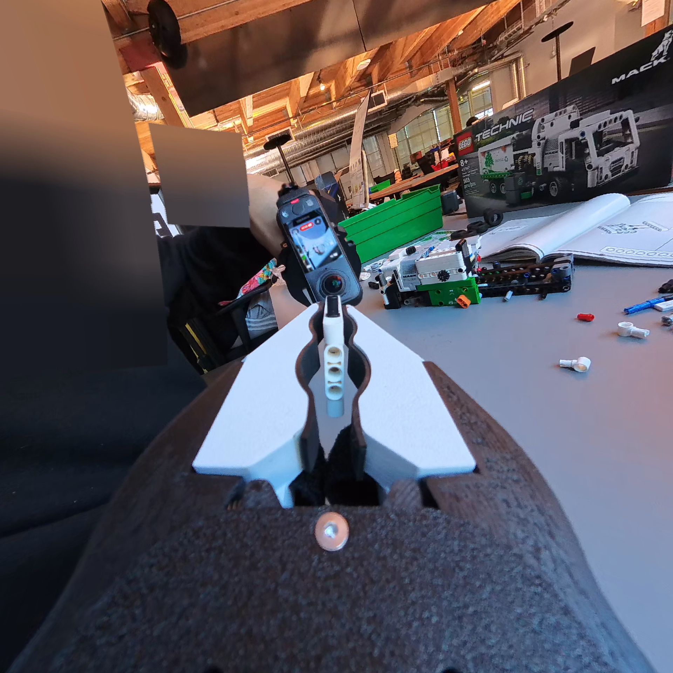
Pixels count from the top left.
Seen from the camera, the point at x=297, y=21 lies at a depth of 338.5 cm.
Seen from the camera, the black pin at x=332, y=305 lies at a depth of 12.7 cm.
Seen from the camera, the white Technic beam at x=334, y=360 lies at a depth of 12.0 cm.
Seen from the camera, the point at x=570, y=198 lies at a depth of 51.8 cm.
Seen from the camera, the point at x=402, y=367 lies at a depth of 9.3 cm.
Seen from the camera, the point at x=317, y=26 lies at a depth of 346.1 cm.
